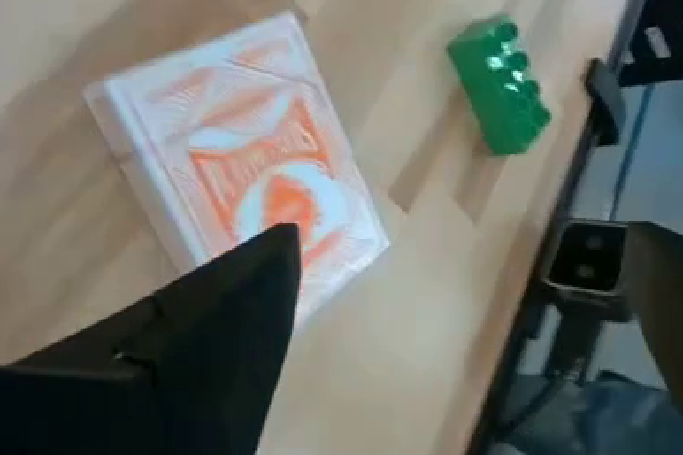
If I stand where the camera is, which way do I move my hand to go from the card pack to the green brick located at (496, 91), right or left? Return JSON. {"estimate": "right"}
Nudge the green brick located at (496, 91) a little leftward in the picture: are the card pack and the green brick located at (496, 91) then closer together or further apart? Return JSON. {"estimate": "closer together"}
